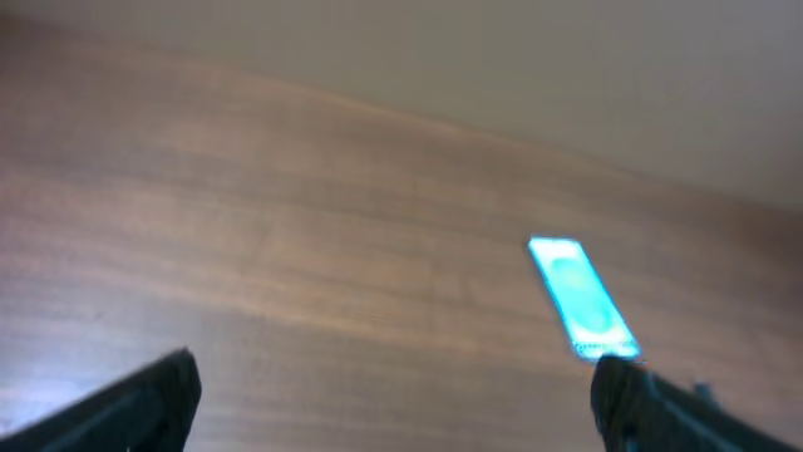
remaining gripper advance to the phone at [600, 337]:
9 inches
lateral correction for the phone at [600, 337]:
right
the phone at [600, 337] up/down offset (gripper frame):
down: 8 inches
